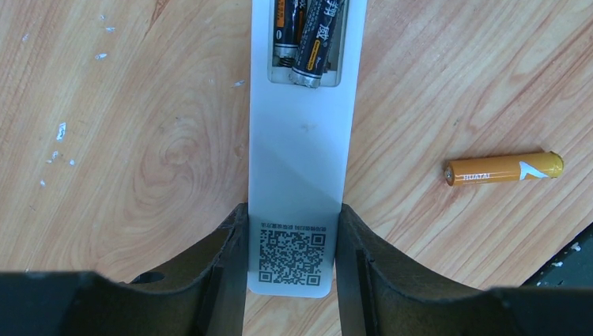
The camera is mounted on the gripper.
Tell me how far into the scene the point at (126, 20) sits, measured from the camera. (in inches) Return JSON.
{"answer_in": 5.0}

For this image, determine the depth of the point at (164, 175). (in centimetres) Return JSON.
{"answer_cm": 14.8}

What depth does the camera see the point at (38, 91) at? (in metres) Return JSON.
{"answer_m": 0.137}

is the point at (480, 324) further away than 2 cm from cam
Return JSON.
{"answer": true}

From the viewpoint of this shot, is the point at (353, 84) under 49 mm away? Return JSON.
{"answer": false}

